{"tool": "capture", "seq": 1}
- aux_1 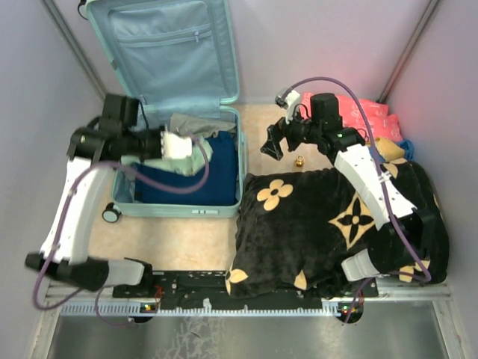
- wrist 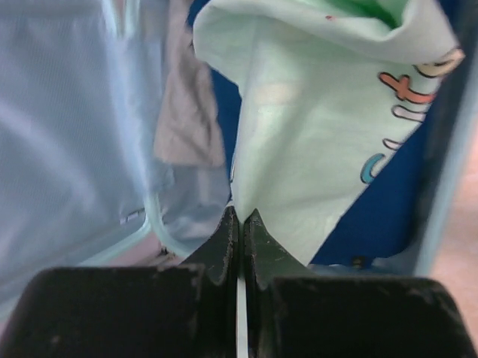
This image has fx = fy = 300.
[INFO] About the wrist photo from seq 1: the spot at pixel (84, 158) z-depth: 44.1 cm
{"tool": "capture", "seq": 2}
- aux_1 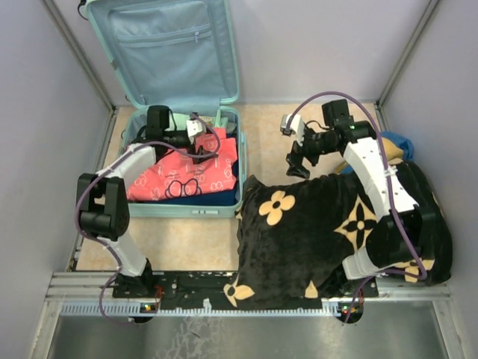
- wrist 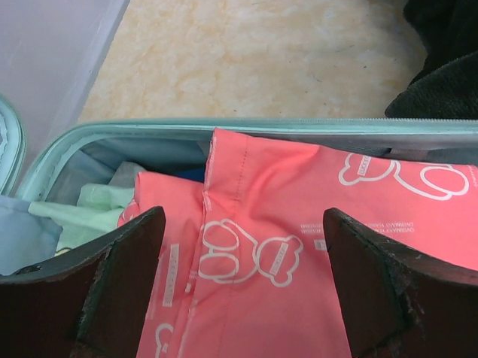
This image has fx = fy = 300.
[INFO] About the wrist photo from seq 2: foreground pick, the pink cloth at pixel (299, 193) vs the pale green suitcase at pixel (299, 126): The pink cloth
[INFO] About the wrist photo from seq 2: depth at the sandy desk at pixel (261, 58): 39.3 cm
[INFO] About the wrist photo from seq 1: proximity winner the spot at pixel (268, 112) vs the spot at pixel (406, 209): The spot at pixel (268, 112)
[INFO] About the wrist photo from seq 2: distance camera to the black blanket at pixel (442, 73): 18.3 cm
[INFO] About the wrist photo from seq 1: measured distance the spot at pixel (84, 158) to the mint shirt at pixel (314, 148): 39.6 cm
